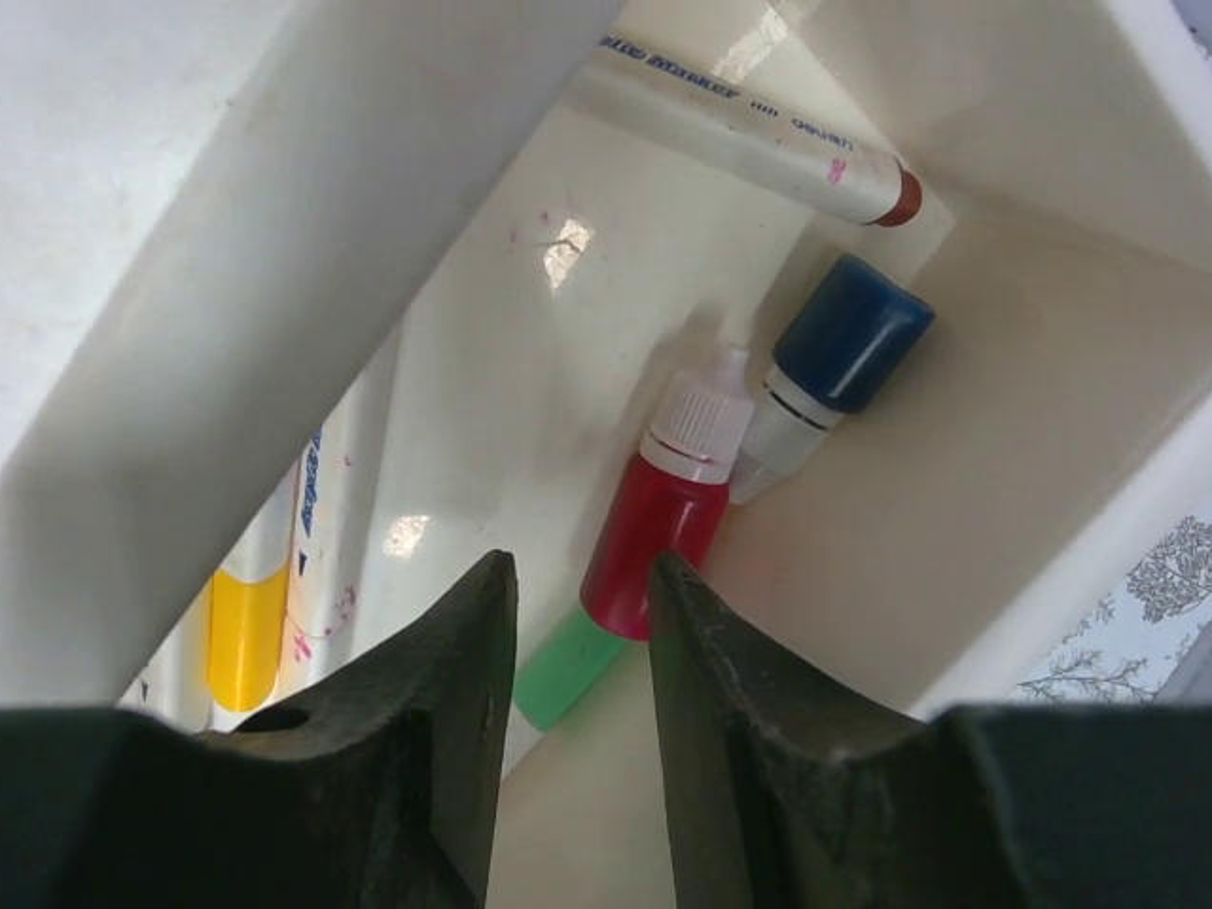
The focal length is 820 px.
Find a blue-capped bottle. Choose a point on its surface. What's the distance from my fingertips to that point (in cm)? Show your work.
Where the fingertips would meet: at (580, 565), depth ≈ 14.9 cm
Blue-capped bottle: at (858, 326), depth ≈ 16.4 cm
Forward = object depth - fingertip depth = 16.4 - 14.9 = 1.5 cm
Right of the fingertips ≈ 5.6 cm
Down from the fingertips ≈ -4.6 cm
Distance = √(forward² + right² + down²) = √(1.5² + 5.6² + (-4.6)²) = 7.4 cm
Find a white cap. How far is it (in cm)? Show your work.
Pixel: (703, 415)
Edge pixels: (679, 477), (727, 345)
Size in the image = √((727 - 679)² + (477 - 345)²) = 140 px
Physical size ≈ 3.1 cm
Depth = focal length × physical size / size in the image = 820 × 3.1 / 140 = 18.2 cm
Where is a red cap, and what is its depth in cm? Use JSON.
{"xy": [909, 188], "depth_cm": 16.0}
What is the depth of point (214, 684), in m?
0.161
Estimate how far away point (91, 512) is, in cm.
8.0
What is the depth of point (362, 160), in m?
0.080
